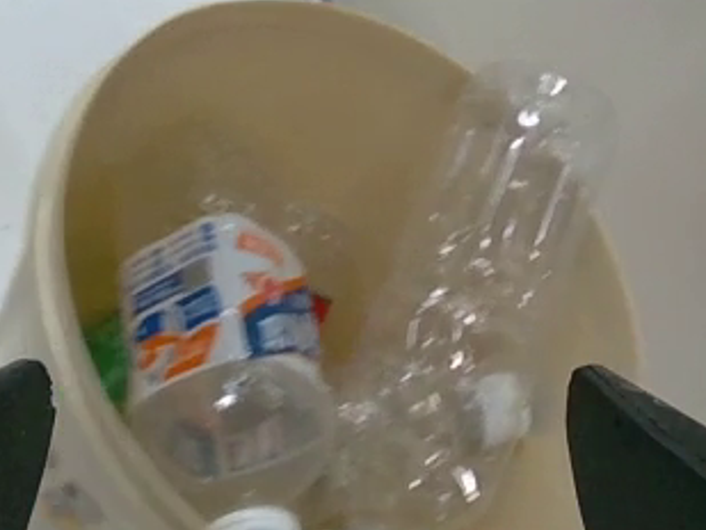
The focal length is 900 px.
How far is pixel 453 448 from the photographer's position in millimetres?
387

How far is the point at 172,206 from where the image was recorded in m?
0.378

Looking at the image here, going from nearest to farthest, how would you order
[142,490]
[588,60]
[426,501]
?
[142,490]
[426,501]
[588,60]

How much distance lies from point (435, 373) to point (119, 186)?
15.4 cm

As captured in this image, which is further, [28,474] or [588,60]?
[588,60]

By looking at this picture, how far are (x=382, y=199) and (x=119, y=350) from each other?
0.157 m

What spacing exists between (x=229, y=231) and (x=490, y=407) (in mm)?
143

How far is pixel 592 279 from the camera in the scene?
1.236 ft

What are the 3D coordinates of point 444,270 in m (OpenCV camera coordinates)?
(0.040, 0.003, 0.400)

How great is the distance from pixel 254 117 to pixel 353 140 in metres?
0.049

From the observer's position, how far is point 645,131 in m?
0.578

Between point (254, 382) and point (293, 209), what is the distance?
155mm

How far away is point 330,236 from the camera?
44.7 centimetres

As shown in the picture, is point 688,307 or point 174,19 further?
point 688,307

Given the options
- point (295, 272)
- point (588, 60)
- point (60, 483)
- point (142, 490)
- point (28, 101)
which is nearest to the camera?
point (142, 490)

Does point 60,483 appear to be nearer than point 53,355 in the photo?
No

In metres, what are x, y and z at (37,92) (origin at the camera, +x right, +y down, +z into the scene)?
(-0.198, -0.108, 0.559)

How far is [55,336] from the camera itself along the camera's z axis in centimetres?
24.8

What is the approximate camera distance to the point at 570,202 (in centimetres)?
38.2

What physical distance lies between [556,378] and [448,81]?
5.27 inches

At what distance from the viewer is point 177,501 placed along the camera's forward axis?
9.71 inches

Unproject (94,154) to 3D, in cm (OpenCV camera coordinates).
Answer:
(-9.2, -3.9, 31.8)

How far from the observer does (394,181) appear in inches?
16.49
